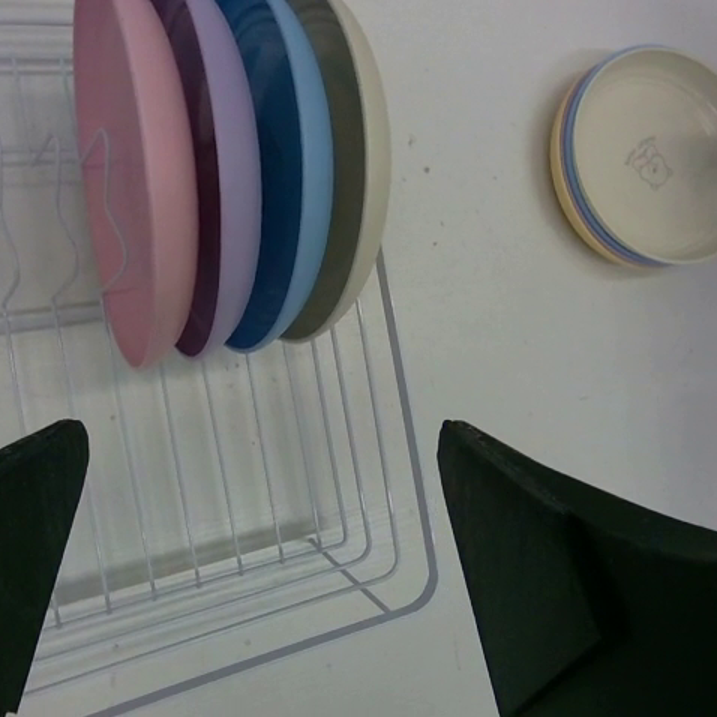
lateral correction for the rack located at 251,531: Left
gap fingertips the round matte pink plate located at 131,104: 14.7cm
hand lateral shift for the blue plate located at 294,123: 1.1cm to the right
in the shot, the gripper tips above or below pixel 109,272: Below
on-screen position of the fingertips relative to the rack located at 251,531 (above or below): Above
